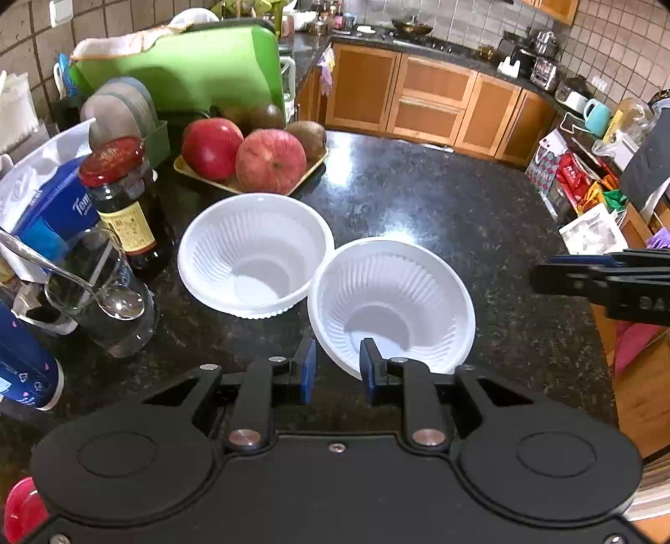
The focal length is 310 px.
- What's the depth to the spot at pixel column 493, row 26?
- About 1.815 m.
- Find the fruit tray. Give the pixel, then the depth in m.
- column 225, row 185, 0.361 m
